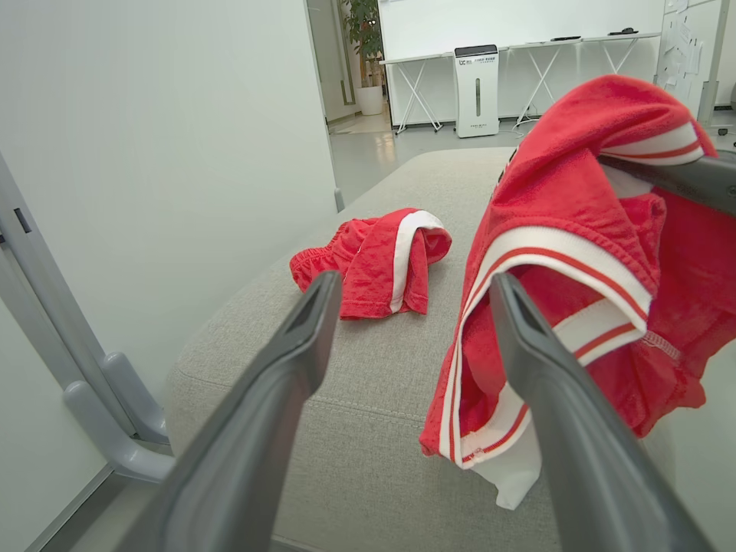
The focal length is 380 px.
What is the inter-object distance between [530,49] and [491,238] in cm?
380.1

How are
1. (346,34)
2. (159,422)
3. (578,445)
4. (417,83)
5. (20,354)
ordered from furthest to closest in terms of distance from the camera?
(346,34), (417,83), (159,422), (20,354), (578,445)

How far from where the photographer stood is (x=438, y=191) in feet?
2.516

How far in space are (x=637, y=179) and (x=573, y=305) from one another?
6.6cm

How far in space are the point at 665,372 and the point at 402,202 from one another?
576 millimetres

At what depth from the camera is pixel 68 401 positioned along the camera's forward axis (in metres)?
0.595

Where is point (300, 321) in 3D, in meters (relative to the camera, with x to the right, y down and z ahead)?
(-0.015, 0.011, 0.090)

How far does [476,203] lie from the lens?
671mm

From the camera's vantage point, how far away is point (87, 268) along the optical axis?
61.7cm

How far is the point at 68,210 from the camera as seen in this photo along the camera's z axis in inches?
23.11

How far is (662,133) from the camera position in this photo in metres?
0.144

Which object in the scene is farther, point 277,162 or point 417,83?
point 417,83

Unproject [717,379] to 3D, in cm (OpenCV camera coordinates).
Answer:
(68.7, 20.7, 66.4)

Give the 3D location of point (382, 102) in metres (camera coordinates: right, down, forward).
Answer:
(0.189, -2.126, 4.536)

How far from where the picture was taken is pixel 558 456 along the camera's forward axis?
0.219ft

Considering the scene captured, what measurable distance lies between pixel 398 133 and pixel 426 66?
0.667 m

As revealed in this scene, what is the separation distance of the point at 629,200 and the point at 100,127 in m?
0.745

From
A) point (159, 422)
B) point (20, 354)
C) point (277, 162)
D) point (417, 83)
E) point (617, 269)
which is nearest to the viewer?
point (617, 269)

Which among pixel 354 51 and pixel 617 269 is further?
pixel 354 51

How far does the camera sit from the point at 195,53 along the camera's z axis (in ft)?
2.572

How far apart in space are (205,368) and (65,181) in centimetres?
39.0

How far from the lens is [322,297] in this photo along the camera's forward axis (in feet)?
0.311

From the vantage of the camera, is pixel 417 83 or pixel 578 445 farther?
pixel 417 83
